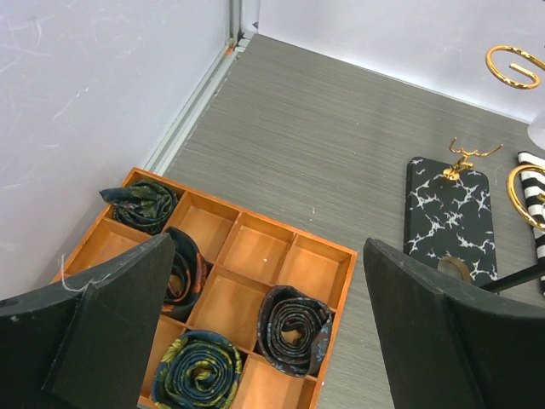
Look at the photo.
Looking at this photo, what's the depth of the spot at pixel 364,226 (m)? About 0.533 m.
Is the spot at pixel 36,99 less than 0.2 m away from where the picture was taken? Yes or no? No.
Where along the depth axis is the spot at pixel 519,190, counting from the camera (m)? About 0.598 m.
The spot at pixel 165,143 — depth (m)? About 0.617 m.
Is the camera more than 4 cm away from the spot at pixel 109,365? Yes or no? Yes.
